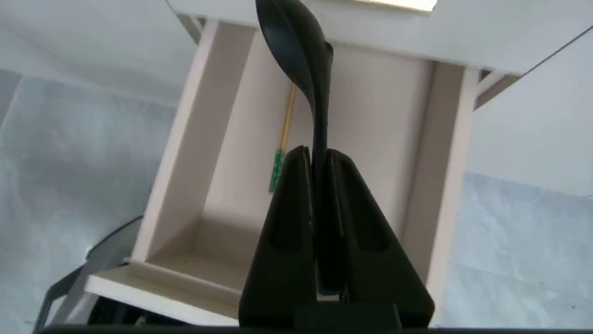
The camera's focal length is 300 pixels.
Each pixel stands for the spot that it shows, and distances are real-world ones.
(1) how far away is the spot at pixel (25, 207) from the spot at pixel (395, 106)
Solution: Taking depth into account, the spot at pixel (395, 106) and the spot at pixel (25, 207) are 108.0 cm apart.
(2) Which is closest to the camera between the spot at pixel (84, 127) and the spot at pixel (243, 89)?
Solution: Of the spot at pixel (84, 127) and the spot at pixel (243, 89), the lower depth value goes to the spot at pixel (243, 89).
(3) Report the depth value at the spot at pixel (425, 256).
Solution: From the lens, the spot at pixel (425, 256) is about 35.8 cm away.
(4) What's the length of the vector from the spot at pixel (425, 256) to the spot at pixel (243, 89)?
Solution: The real-world distance between the spot at pixel (425, 256) and the spot at pixel (243, 89) is approximately 37.1 cm.
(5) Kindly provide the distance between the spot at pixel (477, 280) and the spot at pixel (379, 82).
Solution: In the real scene, the spot at pixel (477, 280) and the spot at pixel (379, 82) are separated by 62.5 cm, point to point.
